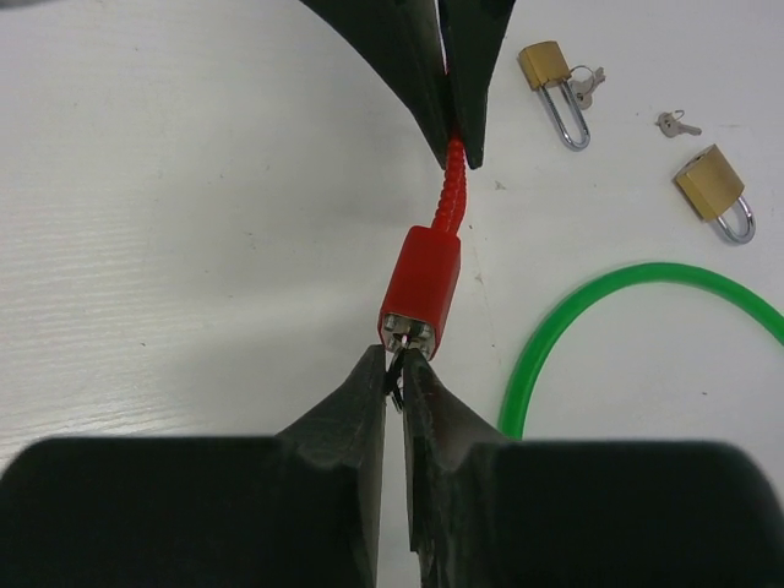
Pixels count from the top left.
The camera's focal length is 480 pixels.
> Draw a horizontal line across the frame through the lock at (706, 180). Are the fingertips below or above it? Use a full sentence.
In the frame, the fingertips are below the lock at (706, 180).
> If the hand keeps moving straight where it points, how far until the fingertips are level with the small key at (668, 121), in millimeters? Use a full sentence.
Along where the gripper points, the separation between its tips and the small key at (668, 121) is 246 mm.
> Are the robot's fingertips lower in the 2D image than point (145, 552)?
No.
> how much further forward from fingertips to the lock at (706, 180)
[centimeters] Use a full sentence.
The axial distance from the jaws to the lock at (706, 180) is 19.7 cm.
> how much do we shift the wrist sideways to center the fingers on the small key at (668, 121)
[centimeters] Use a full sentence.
The lateral offset of the small key at (668, 121) from the gripper fingertips is 20.1 cm right.
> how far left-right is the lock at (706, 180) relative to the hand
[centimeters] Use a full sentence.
Laterally, the lock at (706, 180) lies away from the gripper tips by 21.7 cm right.
